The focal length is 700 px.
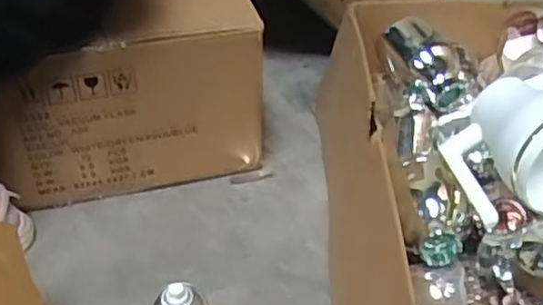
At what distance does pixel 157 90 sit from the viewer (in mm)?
998

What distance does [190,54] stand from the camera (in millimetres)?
968

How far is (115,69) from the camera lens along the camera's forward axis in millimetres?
958

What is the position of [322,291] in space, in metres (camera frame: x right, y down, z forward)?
(0.071, 0.196, 0.970)

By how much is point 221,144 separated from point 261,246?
6.83 inches

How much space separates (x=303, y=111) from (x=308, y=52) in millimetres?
168

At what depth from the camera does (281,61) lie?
1.33m

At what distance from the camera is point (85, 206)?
3.537 feet

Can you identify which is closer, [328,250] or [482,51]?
[328,250]

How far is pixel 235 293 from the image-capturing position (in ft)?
3.13

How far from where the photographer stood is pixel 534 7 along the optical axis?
3.686ft

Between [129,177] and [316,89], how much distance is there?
40.5cm

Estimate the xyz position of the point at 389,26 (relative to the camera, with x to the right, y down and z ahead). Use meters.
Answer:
(0.186, -0.198, 1.100)

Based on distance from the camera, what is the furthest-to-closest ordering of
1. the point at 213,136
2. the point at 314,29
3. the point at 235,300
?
the point at 314,29, the point at 213,136, the point at 235,300

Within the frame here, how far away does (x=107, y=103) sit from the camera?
0.99m

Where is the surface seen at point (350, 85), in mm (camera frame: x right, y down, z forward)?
(124, -105, 1097)

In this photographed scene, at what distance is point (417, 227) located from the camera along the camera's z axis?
2.759ft

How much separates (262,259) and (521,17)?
1.904ft

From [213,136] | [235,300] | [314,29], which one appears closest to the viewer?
[235,300]

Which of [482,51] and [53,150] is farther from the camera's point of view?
[482,51]

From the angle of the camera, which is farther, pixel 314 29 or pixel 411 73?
pixel 314 29

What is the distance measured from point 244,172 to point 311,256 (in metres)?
0.19

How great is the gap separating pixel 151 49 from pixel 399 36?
0.39 m
